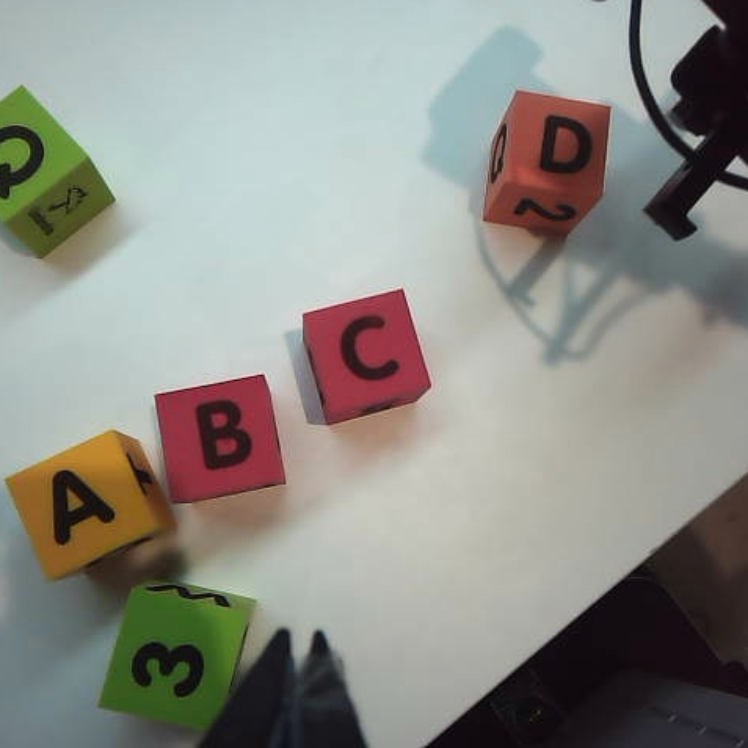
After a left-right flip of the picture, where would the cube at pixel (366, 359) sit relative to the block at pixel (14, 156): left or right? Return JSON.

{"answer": "left"}

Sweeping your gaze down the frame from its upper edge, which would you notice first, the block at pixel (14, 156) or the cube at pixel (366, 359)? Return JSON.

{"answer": "the block"}

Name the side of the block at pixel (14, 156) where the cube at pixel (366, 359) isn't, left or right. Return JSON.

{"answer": "left"}

